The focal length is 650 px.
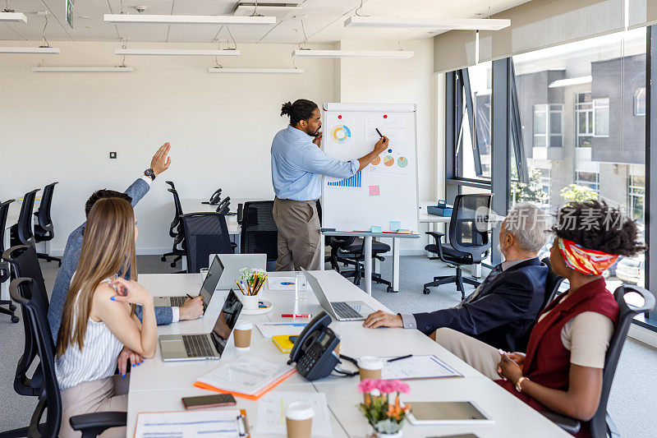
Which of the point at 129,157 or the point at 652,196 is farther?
the point at 129,157

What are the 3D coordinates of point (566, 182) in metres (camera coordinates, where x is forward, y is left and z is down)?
(6.30, -2.31, -0.36)

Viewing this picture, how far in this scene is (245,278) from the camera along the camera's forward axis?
308cm

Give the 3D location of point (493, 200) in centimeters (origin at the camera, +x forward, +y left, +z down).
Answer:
(759, -193, -22)

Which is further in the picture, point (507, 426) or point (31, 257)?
point (31, 257)

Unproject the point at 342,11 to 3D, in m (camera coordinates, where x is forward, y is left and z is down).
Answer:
(6.73, -0.14, -2.16)

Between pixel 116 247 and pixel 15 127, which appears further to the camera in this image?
pixel 15 127

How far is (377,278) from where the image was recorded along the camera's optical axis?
7.06 meters

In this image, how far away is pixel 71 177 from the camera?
890 cm

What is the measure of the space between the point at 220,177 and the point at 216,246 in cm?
470

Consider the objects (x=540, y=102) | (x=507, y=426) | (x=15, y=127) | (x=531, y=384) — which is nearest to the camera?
(x=507, y=426)

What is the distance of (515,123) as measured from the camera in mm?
7293

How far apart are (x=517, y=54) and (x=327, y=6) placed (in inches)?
78.9

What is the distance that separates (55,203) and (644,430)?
785 centimetres

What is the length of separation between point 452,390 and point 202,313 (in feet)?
4.32

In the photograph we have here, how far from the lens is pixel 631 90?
5242mm

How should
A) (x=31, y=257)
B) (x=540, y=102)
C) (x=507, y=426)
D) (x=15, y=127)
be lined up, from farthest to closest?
(x=15, y=127)
(x=540, y=102)
(x=31, y=257)
(x=507, y=426)

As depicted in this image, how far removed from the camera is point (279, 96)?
9188 mm

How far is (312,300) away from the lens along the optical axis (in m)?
3.29

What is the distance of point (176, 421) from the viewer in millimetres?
1812

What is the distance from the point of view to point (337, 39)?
28.8 feet

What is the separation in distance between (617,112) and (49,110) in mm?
7100

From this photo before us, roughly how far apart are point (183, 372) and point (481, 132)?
257 inches
